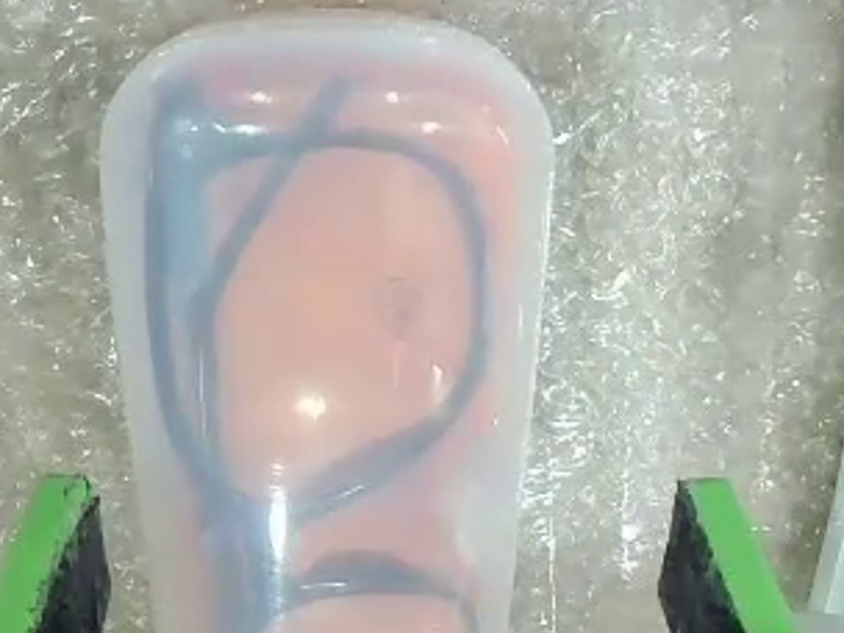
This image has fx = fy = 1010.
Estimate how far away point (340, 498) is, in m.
0.17
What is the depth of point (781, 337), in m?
0.17
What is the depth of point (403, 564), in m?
0.17
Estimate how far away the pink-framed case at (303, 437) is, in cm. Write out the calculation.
Actual size ≈ 6.8 cm
Edge pixels: (131, 437), (528, 437)
Apparent size = 528 − 131 = 397 px
Distance from the camera = focal length × actual size / apparent size = 1010 × 6.8 / 397 = 17.3 cm
